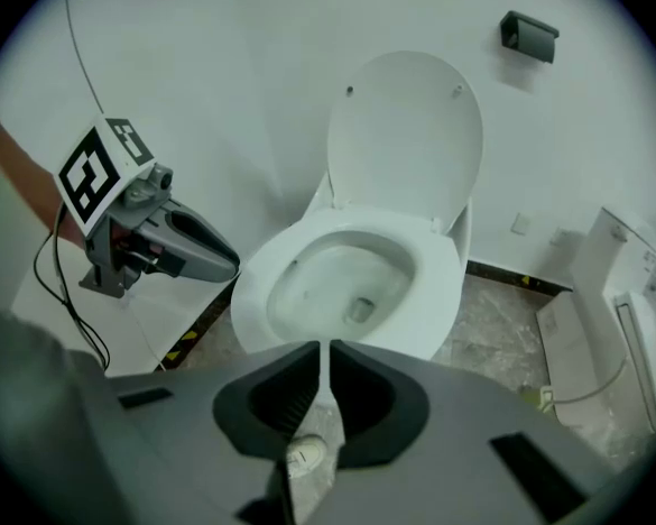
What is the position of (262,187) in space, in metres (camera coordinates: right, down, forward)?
(-0.360, -0.415, 0.853)

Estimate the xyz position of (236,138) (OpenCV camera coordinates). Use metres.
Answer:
(-0.423, -0.574, 0.612)

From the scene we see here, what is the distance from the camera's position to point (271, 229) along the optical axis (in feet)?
3.27

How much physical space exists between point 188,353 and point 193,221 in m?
0.72

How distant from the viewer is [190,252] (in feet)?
0.37

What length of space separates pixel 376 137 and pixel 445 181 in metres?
0.19

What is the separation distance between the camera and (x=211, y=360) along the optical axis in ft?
1.76

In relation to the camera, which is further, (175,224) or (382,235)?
(382,235)

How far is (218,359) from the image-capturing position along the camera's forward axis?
54.0 centimetres

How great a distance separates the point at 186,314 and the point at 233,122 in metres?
0.86

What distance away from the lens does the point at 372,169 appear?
0.39 metres

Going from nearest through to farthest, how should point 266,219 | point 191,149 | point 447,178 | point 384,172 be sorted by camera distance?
point 447,178
point 384,172
point 191,149
point 266,219

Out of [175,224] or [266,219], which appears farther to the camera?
[266,219]

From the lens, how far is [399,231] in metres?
0.36

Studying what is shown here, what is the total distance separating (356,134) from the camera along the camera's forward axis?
0.36m

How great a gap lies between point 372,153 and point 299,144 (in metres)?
0.52

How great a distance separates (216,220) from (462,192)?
87.2cm

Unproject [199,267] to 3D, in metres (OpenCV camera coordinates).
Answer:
(-0.112, 0.005, 0.125)

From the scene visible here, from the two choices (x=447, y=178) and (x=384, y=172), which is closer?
(x=447, y=178)

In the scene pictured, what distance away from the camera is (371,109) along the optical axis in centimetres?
31.5

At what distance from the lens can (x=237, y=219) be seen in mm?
759

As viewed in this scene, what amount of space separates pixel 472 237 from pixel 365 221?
0.66 meters

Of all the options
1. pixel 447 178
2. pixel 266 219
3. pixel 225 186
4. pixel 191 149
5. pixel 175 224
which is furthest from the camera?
pixel 266 219
